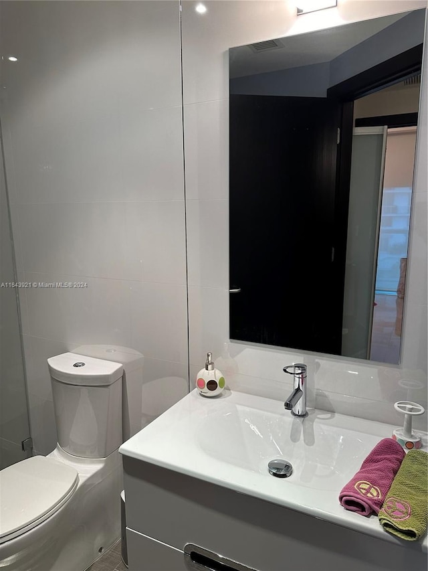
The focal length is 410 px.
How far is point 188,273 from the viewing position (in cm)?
150

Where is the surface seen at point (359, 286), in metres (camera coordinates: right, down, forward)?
(0.44, 0.00, 1.23)

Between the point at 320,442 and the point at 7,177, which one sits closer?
the point at 320,442

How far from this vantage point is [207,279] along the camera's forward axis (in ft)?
4.83

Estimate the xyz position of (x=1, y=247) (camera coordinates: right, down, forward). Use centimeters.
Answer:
(-90, -16, 174)

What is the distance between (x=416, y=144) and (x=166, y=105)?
2.71 ft

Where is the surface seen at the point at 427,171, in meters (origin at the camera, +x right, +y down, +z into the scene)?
(0.56, -0.30, 1.08)

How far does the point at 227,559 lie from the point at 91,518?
0.88 metres

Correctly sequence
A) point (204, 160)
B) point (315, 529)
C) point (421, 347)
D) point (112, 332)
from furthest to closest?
point (112, 332) > point (204, 160) > point (421, 347) > point (315, 529)

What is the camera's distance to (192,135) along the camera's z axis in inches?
55.8

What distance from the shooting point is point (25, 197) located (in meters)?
1.69

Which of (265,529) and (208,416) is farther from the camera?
(208,416)

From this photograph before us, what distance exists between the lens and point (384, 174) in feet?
3.76

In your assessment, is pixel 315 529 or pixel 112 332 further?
pixel 112 332

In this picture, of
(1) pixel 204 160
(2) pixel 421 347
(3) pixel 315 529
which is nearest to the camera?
(3) pixel 315 529

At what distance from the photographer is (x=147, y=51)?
1442 mm

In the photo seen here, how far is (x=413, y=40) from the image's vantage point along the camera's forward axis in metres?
1.07

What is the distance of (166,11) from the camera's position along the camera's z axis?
4.58 ft

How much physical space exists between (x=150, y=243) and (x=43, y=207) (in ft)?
1.65

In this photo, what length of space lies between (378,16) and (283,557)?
54.9 inches

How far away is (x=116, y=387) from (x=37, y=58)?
4.39 feet

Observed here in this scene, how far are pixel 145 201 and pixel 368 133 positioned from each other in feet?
2.60

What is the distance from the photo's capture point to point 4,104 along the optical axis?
1634 millimetres
